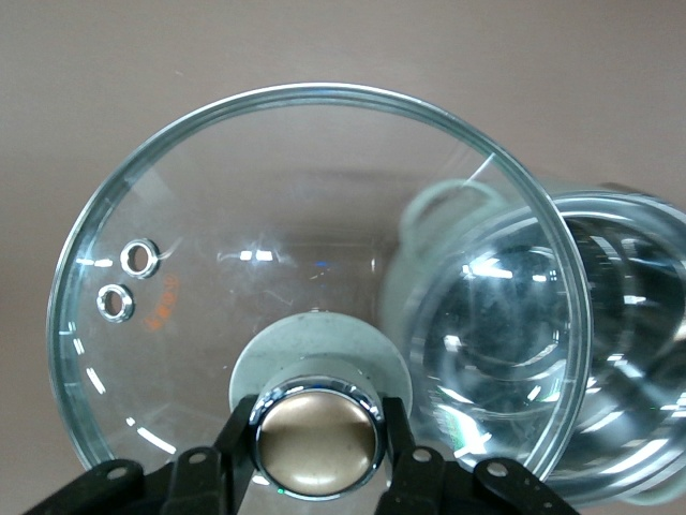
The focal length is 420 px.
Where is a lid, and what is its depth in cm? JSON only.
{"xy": [286, 201], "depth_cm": 36.7}
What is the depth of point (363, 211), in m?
0.37
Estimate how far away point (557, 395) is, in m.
0.20
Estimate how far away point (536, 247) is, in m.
0.20
